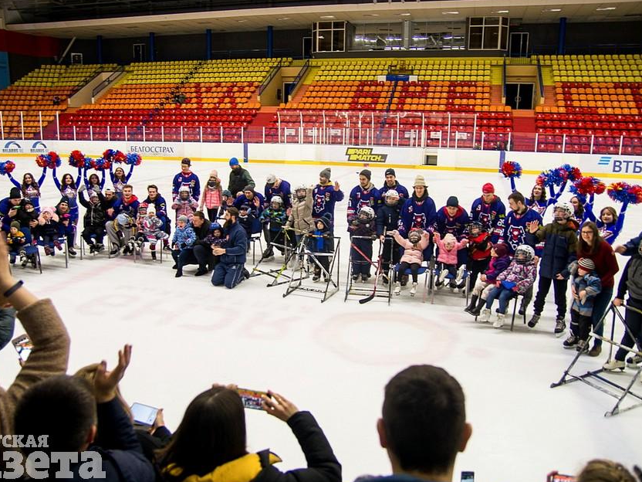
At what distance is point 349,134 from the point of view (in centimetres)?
2389

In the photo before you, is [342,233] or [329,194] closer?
[329,194]

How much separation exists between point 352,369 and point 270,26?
33.1 metres

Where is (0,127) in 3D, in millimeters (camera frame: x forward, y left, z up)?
(28264, 16305, 5786)

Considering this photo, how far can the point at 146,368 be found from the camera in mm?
5323

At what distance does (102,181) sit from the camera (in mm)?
10675

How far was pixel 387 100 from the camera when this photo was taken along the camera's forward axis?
29484mm

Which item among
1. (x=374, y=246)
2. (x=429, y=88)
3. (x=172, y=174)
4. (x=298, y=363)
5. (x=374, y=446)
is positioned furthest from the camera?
(x=429, y=88)

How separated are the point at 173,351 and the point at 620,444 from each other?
4.07 meters

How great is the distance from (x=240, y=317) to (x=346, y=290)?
66.0 inches

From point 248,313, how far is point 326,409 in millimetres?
2586

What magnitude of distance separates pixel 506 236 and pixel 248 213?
432 cm

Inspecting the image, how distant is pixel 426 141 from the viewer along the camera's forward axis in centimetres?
2309

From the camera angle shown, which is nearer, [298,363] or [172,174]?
[298,363]

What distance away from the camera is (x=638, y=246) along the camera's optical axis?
5.06 meters

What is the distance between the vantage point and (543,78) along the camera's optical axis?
29.5 m

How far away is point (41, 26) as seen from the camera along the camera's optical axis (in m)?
34.9

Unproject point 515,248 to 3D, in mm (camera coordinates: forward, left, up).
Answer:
(7032, -2431, -92)

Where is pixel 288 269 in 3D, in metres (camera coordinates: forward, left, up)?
(9.25, 0.53, -0.48)

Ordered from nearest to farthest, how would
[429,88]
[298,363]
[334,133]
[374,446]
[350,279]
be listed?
[374,446]
[298,363]
[350,279]
[334,133]
[429,88]

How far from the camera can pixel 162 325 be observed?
6516mm

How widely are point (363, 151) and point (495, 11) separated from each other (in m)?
12.3
